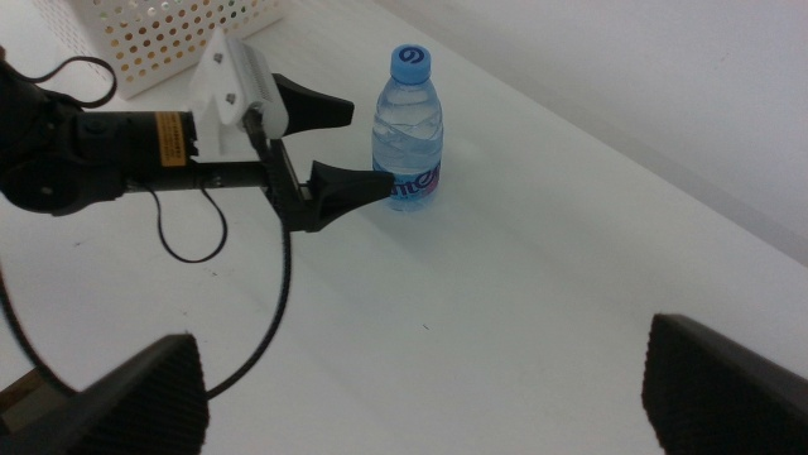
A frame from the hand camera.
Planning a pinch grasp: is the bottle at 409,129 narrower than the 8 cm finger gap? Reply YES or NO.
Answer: YES
